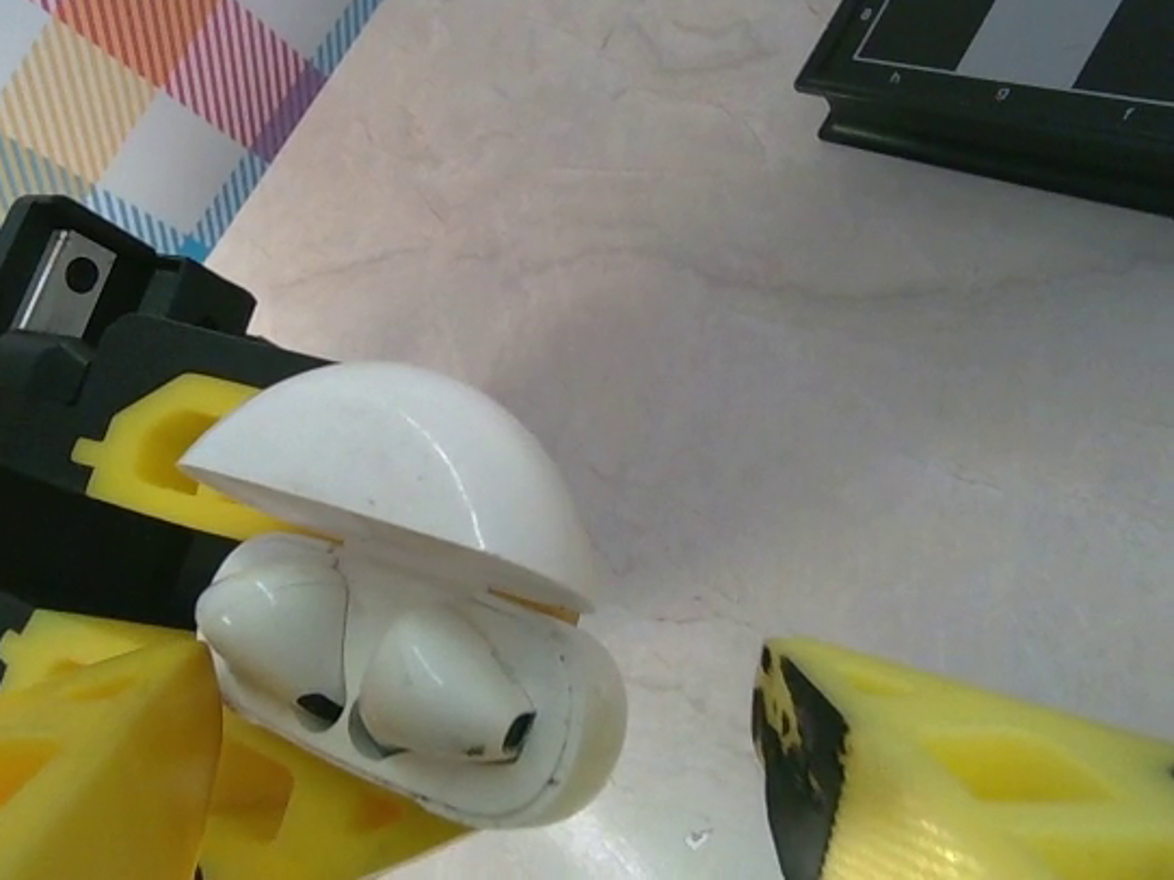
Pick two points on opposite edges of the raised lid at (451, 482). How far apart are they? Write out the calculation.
Actual size: about 3.7 cm
Edge pixels: (247, 402), (585, 535)
Apparent size = sqrt((585 - 247)^2 + (535 - 402)^2) = 363 px
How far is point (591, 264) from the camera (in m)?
0.440
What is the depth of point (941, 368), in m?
0.327
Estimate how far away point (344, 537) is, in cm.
9.3
